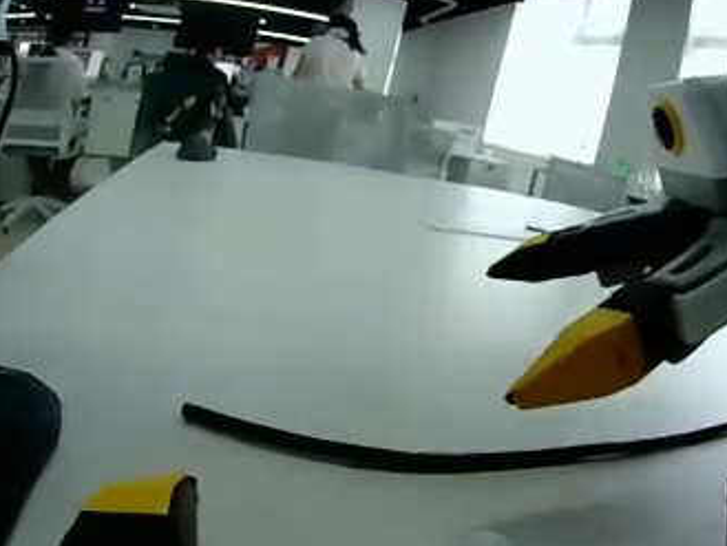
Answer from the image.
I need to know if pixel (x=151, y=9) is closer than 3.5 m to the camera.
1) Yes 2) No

2

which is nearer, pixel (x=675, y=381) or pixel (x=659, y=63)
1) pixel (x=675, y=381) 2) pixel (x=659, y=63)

1

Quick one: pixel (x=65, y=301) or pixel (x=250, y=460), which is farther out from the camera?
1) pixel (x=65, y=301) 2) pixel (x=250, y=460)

1

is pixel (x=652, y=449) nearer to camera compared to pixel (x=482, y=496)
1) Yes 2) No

2

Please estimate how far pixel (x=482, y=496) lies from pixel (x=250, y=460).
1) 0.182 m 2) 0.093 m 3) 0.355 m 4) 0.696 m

2

